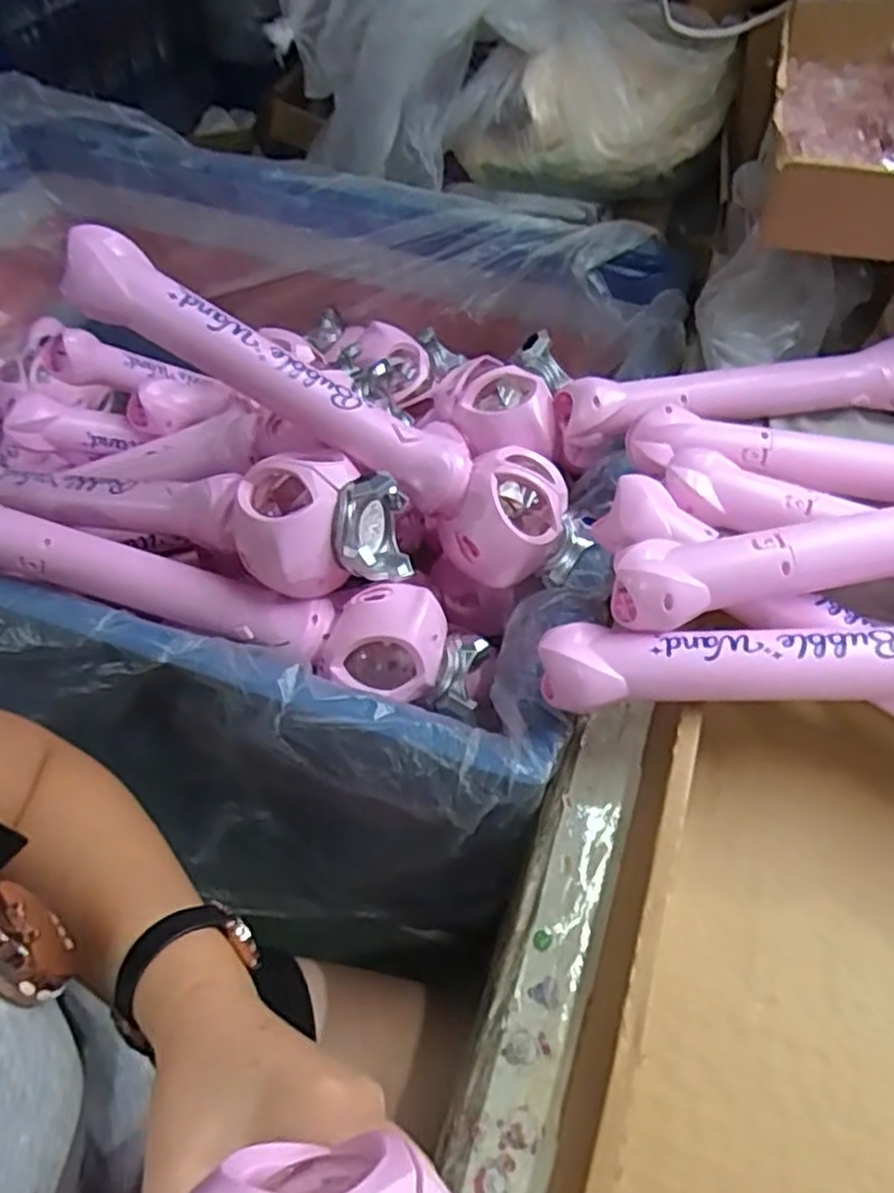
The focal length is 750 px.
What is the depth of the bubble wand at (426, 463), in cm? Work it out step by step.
Opposite edges: (61, 288), (565, 543)
True size ≈ 36.3 cm
Size in the image = √((565 - 61)² + (543 - 288)²) = 565 px
Distance from the camera = focal length × true size / size in the image = 750 × 36.3 / 565 = 48.2 cm
